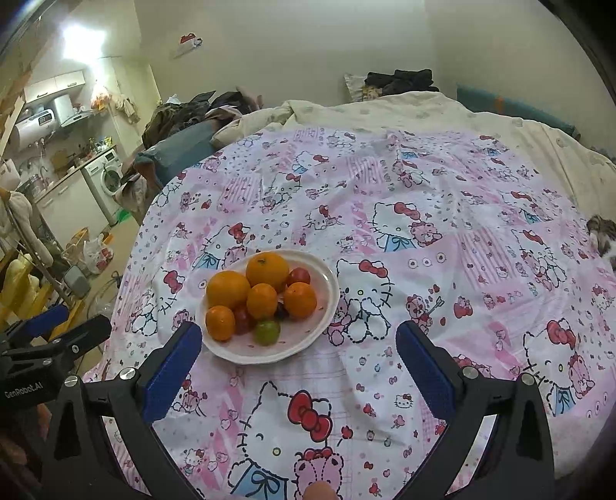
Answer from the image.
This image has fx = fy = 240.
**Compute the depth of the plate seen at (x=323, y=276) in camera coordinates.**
In camera coordinates, the plate seen at (x=323, y=276) has a depth of 12.7 inches.

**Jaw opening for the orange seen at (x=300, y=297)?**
A grasp on the orange seen at (x=300, y=297) requires a jaw opening of about 1.6 inches.

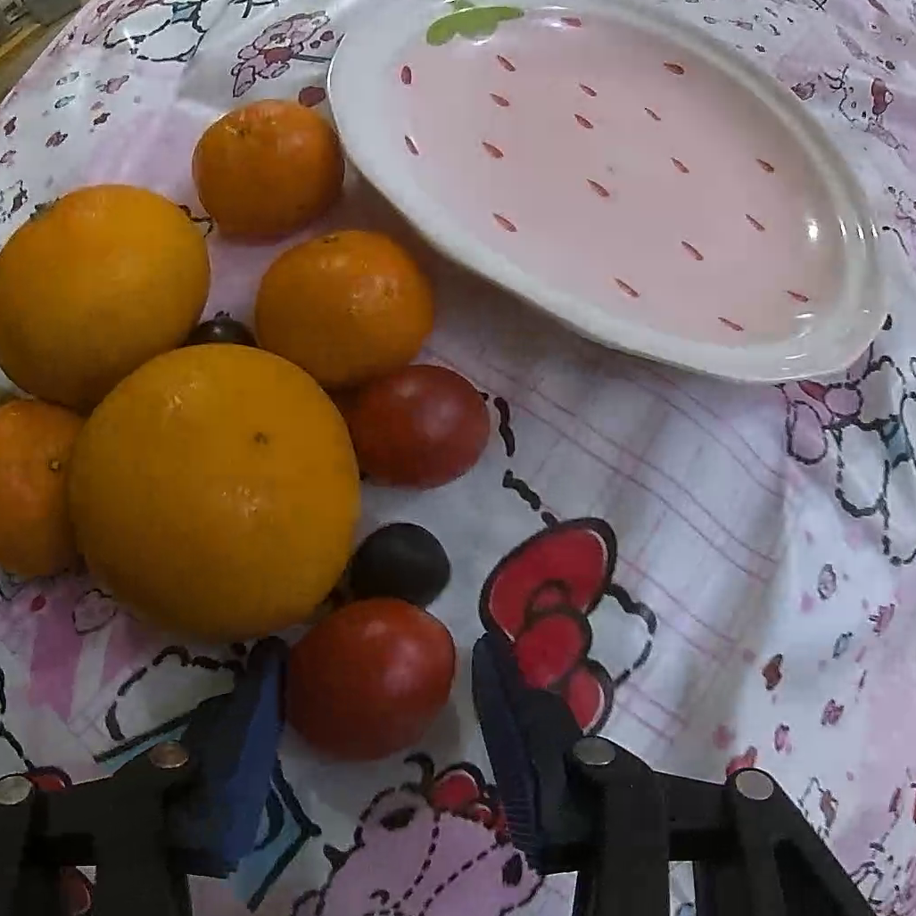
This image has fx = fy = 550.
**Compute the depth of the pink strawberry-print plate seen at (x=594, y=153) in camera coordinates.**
In camera coordinates, the pink strawberry-print plate seen at (x=594, y=153) has a depth of 6.0 inches.

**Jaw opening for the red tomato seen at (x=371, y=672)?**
A grasp on the red tomato seen at (x=371, y=672) requires a jaw opening of about 1.3 inches.

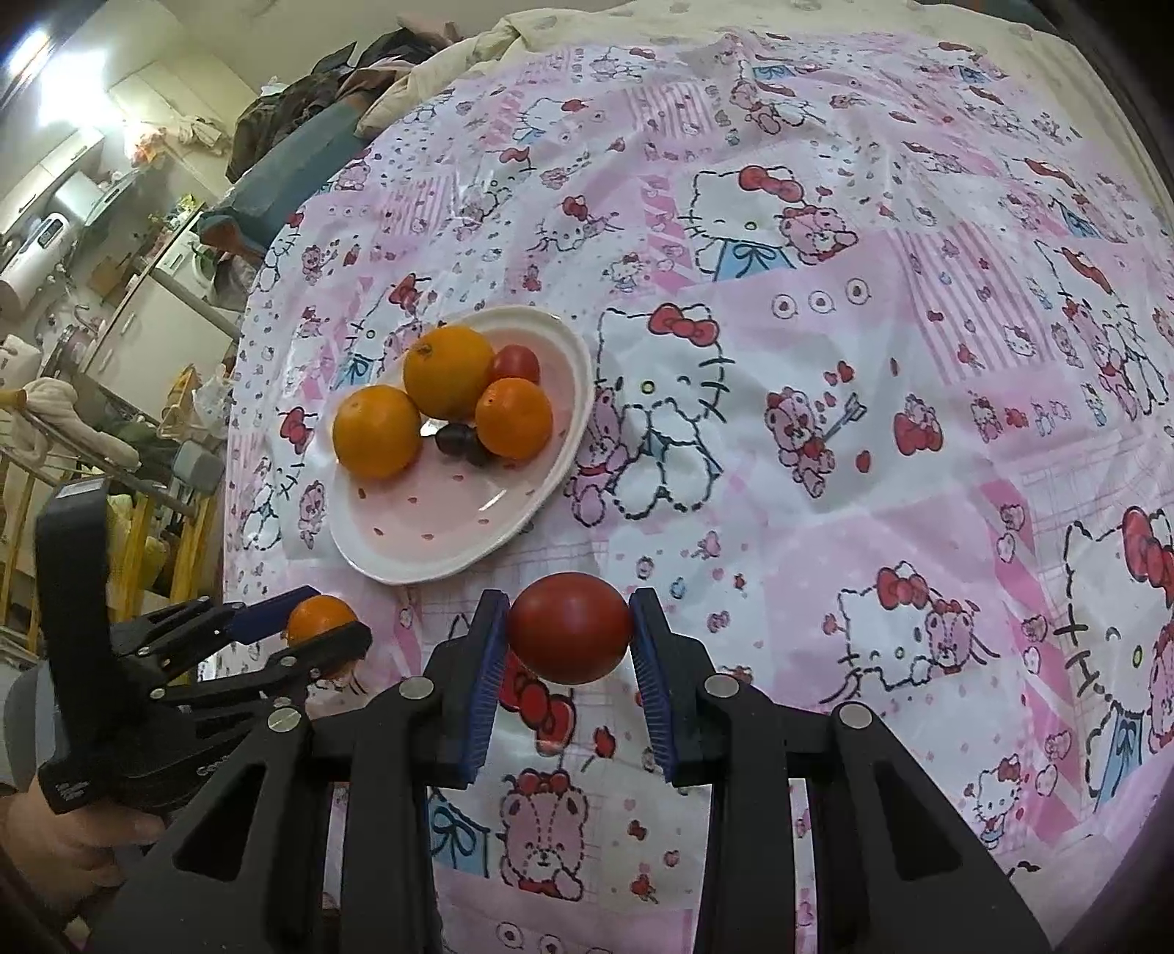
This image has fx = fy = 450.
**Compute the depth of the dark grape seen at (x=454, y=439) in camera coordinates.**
In camera coordinates, the dark grape seen at (x=454, y=439) has a depth of 10.6 inches.

